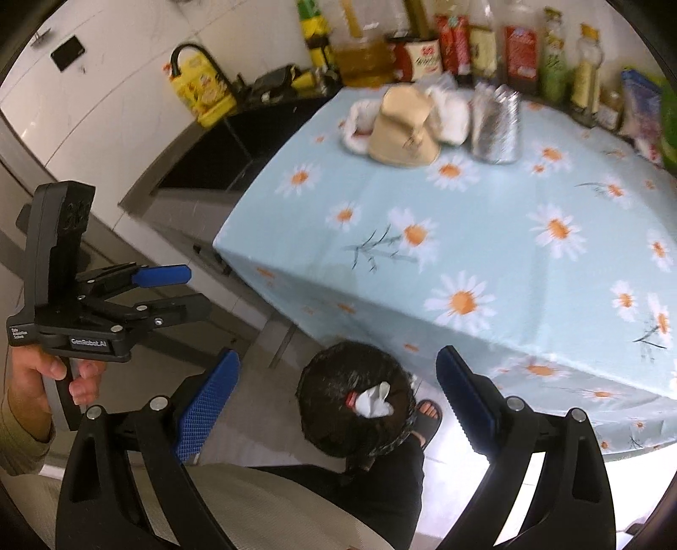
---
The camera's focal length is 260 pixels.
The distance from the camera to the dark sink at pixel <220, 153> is 653 mm.
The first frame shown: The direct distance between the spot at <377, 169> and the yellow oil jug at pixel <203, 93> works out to 646 mm.
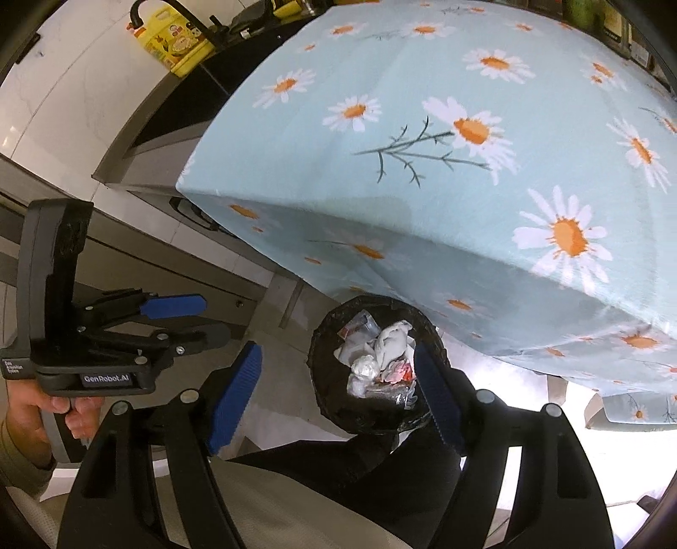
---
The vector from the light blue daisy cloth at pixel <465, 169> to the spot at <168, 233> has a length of 798 mm.
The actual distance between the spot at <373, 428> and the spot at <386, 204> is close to 409 mm.
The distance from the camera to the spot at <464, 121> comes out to 114 mm.
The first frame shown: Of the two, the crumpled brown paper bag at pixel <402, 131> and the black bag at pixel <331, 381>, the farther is the black bag.
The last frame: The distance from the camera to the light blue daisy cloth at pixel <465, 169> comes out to 107 mm.
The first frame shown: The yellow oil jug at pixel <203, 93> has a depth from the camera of 532 mm.
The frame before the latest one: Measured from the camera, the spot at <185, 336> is 866 mm away.
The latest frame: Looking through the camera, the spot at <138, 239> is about 578 mm away.
